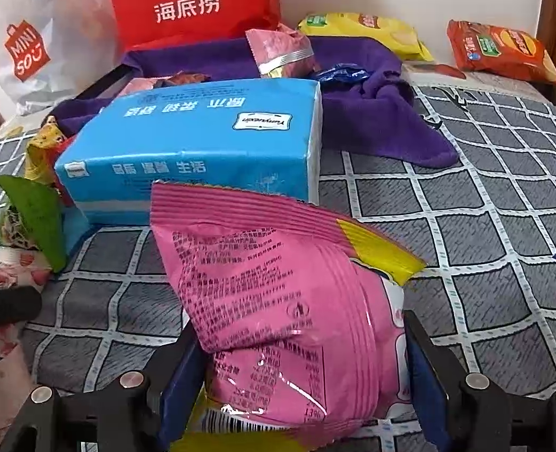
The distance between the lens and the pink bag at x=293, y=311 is 3.0in.
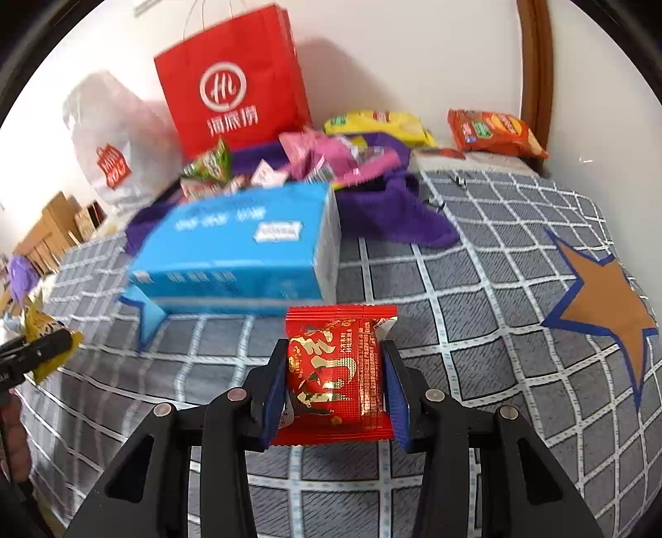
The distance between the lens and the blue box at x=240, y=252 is 5.3in.
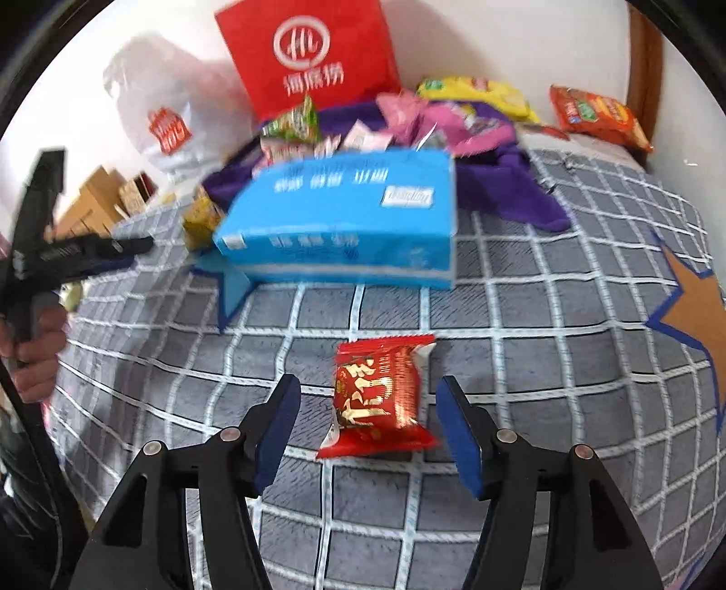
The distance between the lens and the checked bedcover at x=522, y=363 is 5.4in.
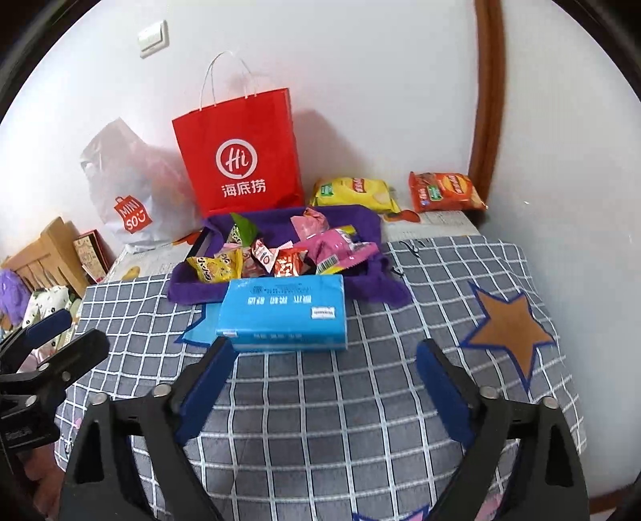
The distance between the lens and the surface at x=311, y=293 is 11.4in.
